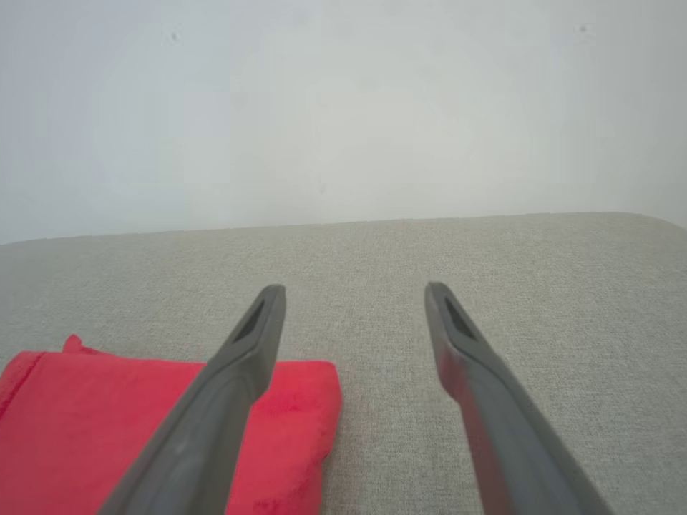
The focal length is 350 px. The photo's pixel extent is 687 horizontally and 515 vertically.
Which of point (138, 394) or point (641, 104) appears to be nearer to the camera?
point (138, 394)

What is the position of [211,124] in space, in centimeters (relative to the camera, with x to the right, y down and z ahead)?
(-20.6, -20.9, 58.1)

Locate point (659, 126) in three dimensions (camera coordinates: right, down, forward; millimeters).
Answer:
(453, -190, 475)

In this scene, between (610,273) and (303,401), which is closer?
(303,401)

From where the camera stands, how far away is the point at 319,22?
0.493 m

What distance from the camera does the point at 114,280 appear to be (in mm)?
375

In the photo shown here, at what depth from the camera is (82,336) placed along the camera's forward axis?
11.66 inches

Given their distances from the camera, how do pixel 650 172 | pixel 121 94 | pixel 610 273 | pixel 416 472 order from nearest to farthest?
pixel 416 472, pixel 610 273, pixel 650 172, pixel 121 94

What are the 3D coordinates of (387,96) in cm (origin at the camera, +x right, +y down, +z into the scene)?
(6.4, -23.2, 52.1)

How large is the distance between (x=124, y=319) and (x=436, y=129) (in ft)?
1.522

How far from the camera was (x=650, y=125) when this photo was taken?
0.478 meters

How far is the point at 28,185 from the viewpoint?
27.18 inches

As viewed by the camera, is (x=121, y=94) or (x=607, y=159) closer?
(x=607, y=159)

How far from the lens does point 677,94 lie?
17.86 inches

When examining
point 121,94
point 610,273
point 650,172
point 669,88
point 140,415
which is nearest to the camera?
point 140,415

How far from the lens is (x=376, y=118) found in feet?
1.766

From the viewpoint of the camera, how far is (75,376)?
0.214 metres

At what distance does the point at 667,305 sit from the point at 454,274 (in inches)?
6.52

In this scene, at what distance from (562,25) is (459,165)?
21.2 centimetres

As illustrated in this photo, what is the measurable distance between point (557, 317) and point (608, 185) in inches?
15.92

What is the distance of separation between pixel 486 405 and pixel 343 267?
277mm

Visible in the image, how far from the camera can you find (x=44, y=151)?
2.137ft

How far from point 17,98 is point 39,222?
238 millimetres
